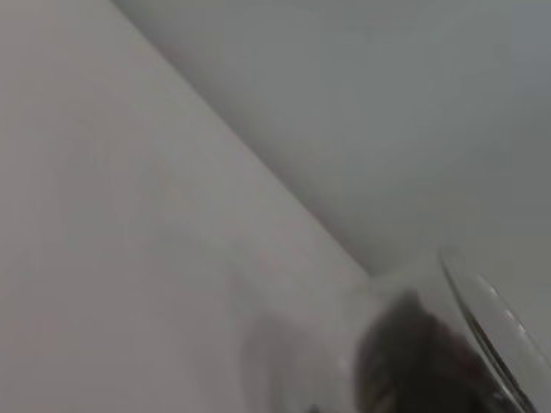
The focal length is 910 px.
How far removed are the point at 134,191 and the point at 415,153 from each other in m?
0.174

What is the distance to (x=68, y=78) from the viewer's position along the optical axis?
15.26 inches

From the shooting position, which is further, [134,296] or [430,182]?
[430,182]

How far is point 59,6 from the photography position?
0.414 metres

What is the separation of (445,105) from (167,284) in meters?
0.190

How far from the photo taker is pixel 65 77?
0.386m

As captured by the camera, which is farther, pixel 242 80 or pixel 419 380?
pixel 242 80

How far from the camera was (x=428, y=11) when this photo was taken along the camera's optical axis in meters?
0.445

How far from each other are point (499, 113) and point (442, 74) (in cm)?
3.9

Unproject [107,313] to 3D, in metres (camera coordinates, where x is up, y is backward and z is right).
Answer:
(-0.038, -0.324, -0.059)

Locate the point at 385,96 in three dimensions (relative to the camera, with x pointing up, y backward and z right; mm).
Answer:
(57, -473, 57)

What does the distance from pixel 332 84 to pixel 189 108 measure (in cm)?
7.4

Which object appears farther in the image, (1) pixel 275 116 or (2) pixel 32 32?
(1) pixel 275 116

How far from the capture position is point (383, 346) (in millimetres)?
362

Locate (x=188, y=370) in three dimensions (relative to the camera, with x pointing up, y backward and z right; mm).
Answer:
(-62, -348, -33)

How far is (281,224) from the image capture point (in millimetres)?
493

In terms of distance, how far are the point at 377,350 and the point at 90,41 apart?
0.626 feet

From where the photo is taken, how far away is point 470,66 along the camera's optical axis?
462 mm

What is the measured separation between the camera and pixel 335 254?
0.538 m

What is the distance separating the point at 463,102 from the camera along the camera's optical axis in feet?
1.555

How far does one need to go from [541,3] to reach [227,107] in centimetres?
16.4
